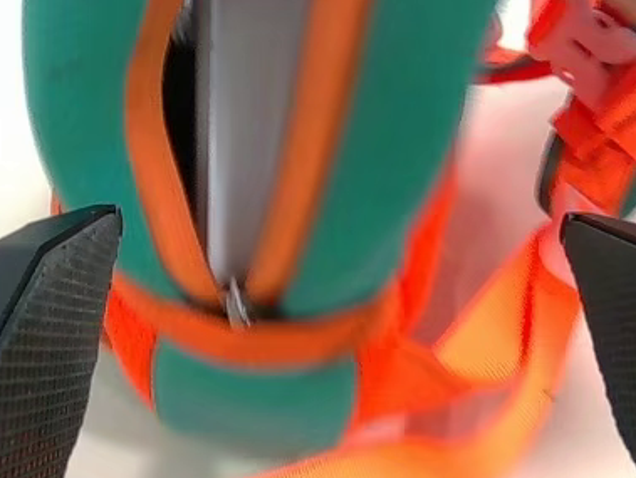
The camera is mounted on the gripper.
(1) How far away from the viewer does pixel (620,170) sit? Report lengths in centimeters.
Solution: around 20.1 cm
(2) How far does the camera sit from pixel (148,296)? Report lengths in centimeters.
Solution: around 13.4 cm
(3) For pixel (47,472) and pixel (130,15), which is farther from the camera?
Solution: pixel (130,15)
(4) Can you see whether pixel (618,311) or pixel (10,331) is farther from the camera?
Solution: pixel (618,311)
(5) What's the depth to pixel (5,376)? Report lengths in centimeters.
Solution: around 6.4 cm
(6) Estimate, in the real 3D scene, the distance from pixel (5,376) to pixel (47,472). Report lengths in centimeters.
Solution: around 1.7 cm
